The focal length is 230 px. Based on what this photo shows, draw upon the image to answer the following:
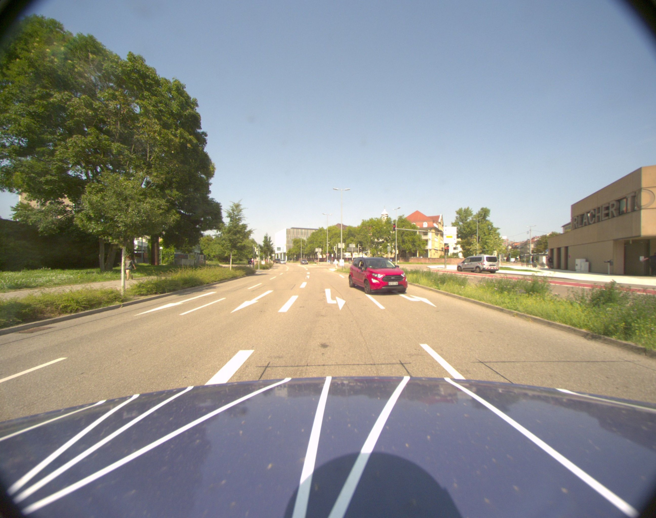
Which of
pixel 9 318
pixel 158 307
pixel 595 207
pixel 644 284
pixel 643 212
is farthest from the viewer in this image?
pixel 595 207

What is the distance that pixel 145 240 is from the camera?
31.4 ft

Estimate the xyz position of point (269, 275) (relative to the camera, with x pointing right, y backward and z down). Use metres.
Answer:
(-6.37, -24.75, 1.44)

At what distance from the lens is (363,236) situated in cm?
7996

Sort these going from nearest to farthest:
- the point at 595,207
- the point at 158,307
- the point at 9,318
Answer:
1. the point at 9,318
2. the point at 158,307
3. the point at 595,207

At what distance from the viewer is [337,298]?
31.8ft

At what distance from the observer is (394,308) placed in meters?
7.59

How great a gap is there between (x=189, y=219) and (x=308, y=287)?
16642mm

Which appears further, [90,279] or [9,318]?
[90,279]

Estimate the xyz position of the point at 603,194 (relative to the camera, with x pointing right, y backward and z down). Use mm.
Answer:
(23774, -19968, -5829)

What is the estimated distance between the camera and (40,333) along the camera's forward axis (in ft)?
19.1

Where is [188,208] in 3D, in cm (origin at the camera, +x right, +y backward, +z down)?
(-1322, -2163, -500)

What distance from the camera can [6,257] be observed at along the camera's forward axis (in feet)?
59.9

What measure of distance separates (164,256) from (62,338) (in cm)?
5413

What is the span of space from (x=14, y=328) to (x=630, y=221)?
31632 millimetres

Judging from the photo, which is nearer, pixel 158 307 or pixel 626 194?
pixel 158 307

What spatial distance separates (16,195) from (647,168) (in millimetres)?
46735

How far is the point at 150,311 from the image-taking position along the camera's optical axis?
26.7ft

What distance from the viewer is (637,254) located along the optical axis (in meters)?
17.6

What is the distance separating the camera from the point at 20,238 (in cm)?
2129

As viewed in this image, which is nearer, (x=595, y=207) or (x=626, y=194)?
(x=626, y=194)

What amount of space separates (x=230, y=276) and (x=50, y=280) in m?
9.36

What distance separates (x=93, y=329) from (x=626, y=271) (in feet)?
105
